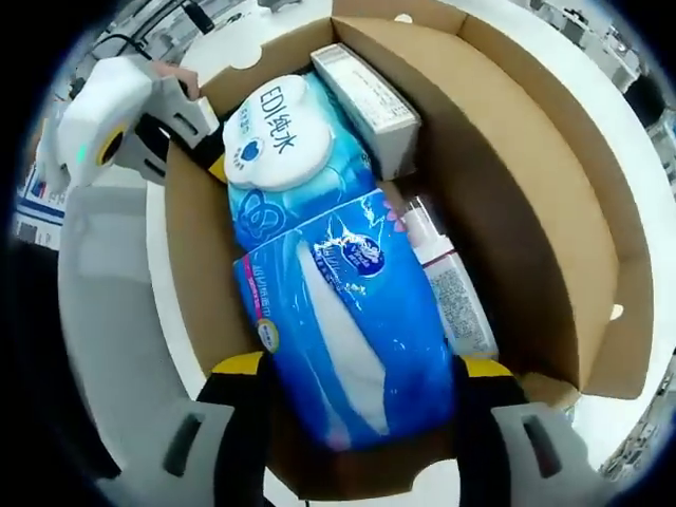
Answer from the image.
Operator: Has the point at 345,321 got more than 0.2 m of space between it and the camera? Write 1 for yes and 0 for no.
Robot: 0
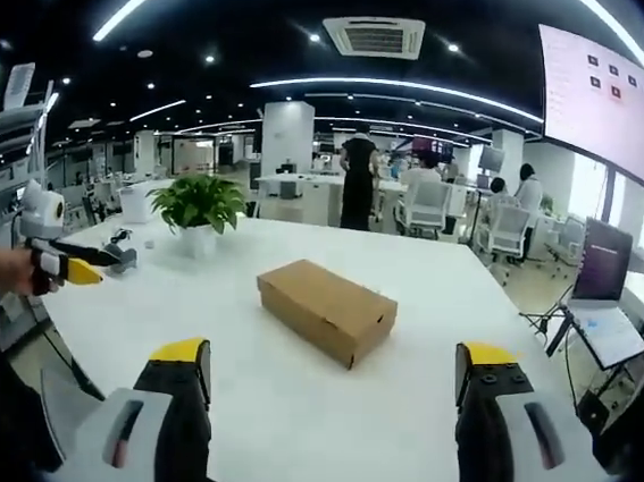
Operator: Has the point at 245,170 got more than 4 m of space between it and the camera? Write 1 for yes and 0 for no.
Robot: 1
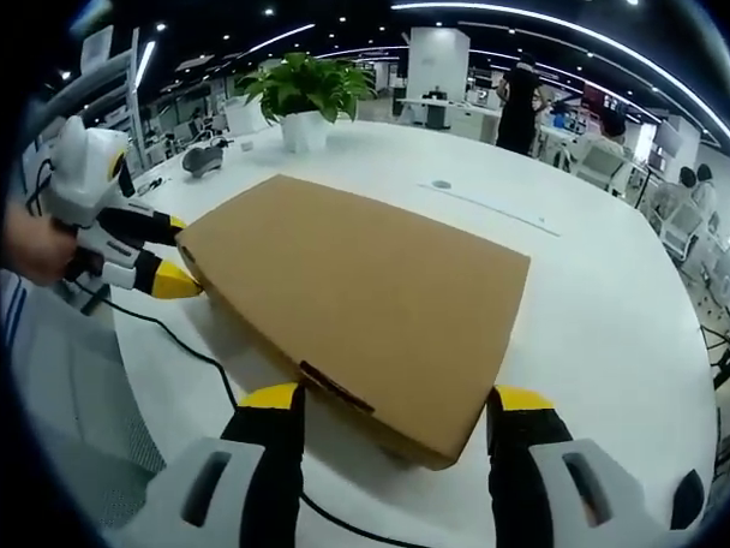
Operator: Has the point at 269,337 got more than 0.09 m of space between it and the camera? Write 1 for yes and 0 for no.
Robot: 1
